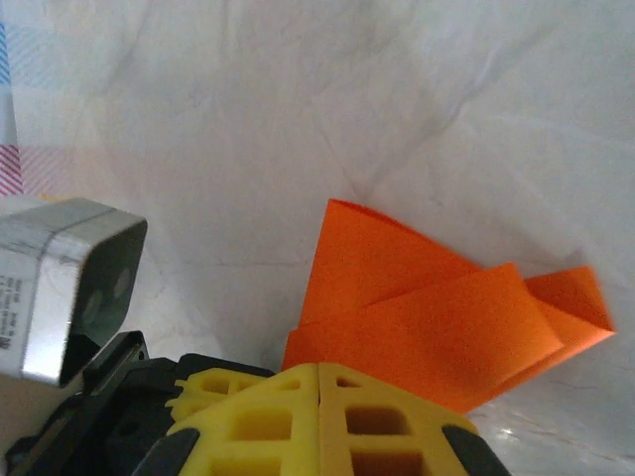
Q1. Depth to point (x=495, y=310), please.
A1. I'd estimate 9.4 cm.

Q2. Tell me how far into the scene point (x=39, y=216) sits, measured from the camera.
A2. It's roughly 9.8 cm from the lens.

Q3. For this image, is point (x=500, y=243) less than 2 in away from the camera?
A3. no

